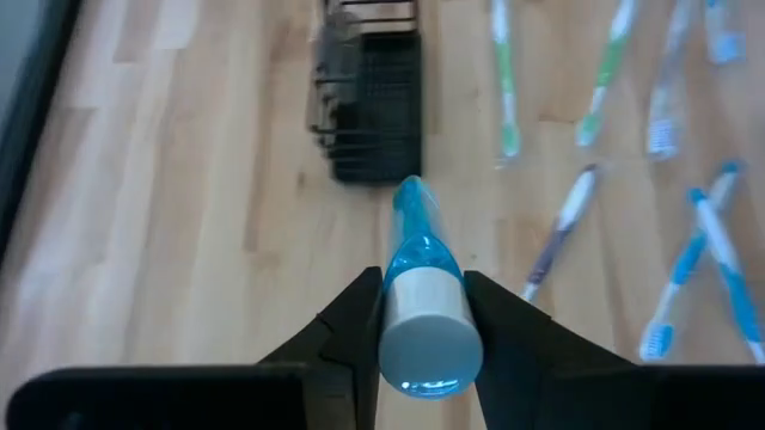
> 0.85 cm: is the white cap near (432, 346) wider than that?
Yes
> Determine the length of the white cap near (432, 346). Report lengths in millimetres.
29
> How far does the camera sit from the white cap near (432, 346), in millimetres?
80
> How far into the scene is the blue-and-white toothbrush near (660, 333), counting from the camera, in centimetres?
30.6
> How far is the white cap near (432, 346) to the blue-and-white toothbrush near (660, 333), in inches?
12.4
